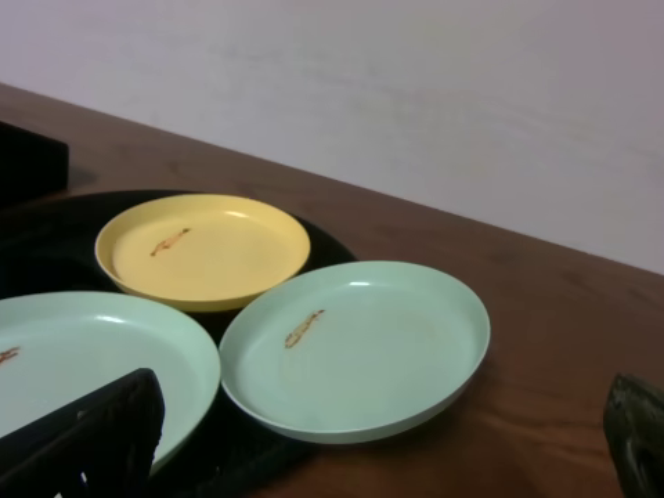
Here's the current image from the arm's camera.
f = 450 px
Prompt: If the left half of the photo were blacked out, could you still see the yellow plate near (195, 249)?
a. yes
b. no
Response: b.

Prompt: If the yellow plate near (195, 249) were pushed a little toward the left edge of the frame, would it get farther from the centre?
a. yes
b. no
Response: a.

